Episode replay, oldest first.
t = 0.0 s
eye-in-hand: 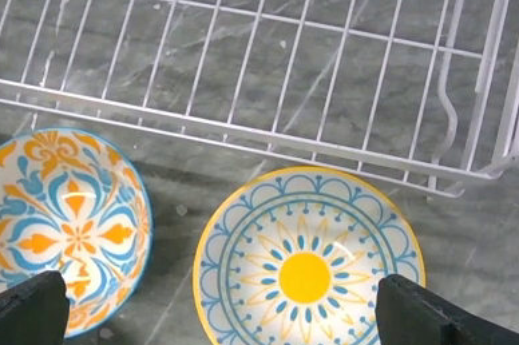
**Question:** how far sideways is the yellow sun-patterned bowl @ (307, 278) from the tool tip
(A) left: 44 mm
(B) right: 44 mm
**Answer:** (B) right: 44 mm

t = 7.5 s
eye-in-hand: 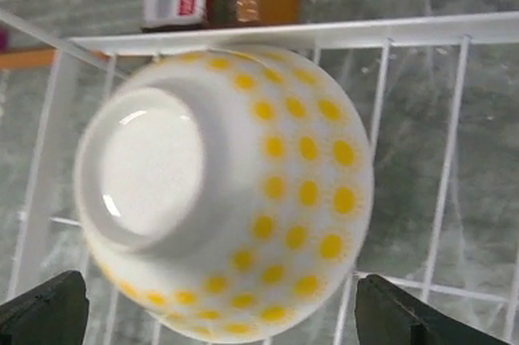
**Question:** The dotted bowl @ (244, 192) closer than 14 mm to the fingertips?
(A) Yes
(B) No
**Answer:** (B) No

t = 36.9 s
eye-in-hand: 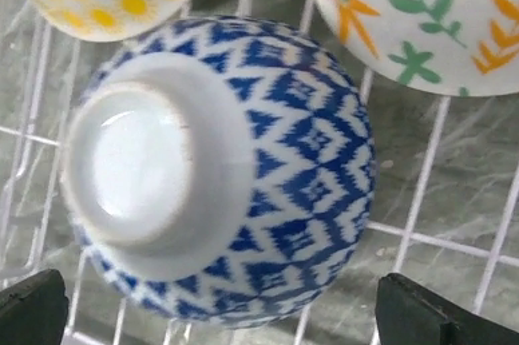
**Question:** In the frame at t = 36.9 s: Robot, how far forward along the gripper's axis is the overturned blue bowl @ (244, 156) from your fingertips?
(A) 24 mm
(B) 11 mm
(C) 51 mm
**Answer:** (A) 24 mm

